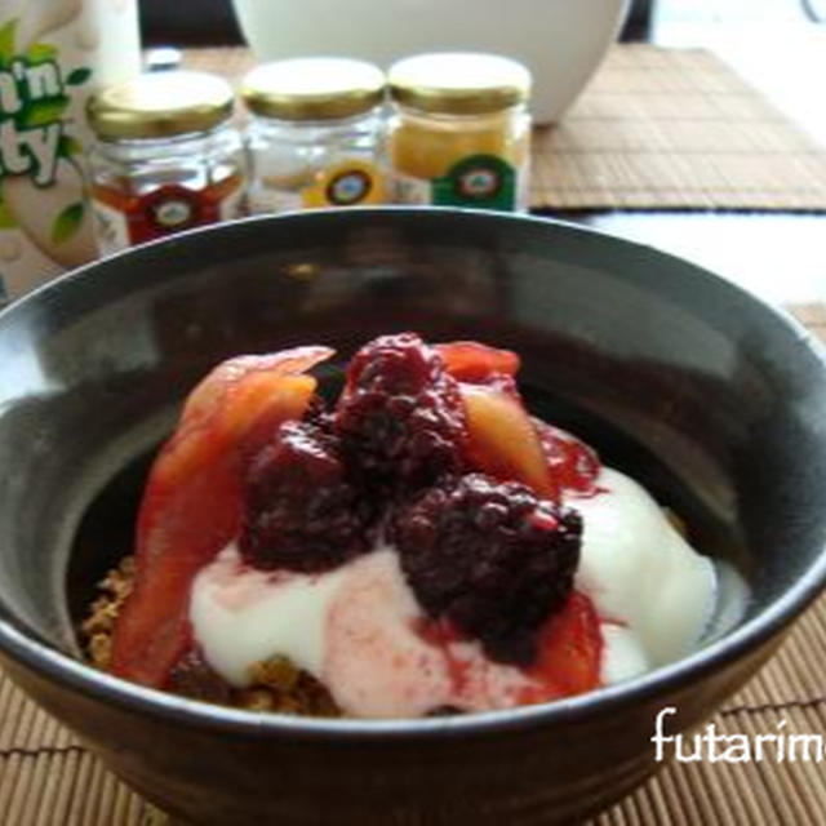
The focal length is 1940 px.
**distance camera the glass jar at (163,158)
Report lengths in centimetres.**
The glass jar at (163,158) sits about 51.9 centimetres away.

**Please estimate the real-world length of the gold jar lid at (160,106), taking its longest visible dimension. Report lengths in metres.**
Maybe 0.038 metres.

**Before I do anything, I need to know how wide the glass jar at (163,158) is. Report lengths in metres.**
0.045 metres

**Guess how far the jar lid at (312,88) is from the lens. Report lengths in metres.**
Somewhere near 0.529 metres.

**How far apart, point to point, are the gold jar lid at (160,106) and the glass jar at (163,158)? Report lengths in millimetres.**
Somewhere around 16 millimetres.

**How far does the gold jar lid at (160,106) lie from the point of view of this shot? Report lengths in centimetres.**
That's 50.8 centimetres.

